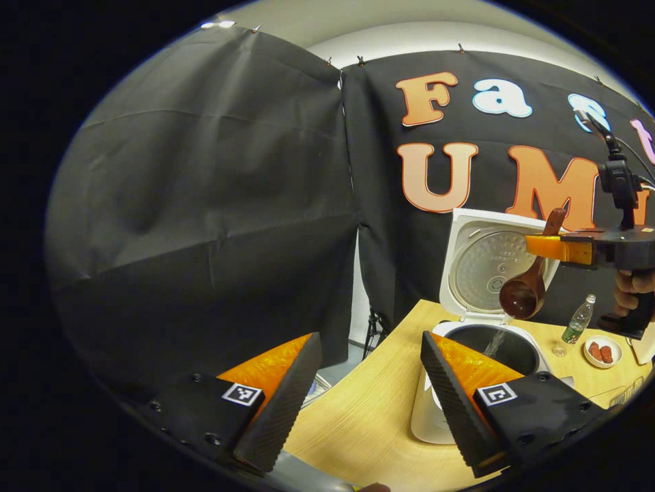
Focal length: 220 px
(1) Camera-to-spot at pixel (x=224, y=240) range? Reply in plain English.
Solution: The range from the camera to the spot at pixel (x=224, y=240) is 558 millimetres.
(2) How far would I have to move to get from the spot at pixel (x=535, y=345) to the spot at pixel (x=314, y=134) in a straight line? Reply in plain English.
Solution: Straight-line distance, the spot at pixel (x=535, y=345) to the spot at pixel (x=314, y=134): 1008 millimetres.
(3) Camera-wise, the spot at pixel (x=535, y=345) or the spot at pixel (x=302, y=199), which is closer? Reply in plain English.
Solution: Of the spot at pixel (x=535, y=345) and the spot at pixel (x=302, y=199), the shallower in depth is the spot at pixel (x=535, y=345).
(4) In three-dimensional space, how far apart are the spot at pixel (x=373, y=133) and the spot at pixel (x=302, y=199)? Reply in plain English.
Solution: Between the spot at pixel (x=373, y=133) and the spot at pixel (x=302, y=199), the distance is 516 millimetres.
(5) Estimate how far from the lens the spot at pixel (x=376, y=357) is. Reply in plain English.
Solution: Measured from the camera, the spot at pixel (x=376, y=357) is 487 millimetres away.
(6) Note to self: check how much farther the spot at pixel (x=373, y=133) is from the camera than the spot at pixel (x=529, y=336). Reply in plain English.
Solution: Measured from the camera, the spot at pixel (x=373, y=133) sits behind the spot at pixel (x=529, y=336) by 625 millimetres.
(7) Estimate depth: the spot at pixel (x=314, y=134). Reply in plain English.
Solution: Seen from the camera, the spot at pixel (x=314, y=134) lies at a depth of 772 millimetres.
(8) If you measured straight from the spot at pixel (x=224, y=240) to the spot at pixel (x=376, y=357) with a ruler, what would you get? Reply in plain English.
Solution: As the crow flies, the spot at pixel (x=224, y=240) to the spot at pixel (x=376, y=357) is 533 millimetres.
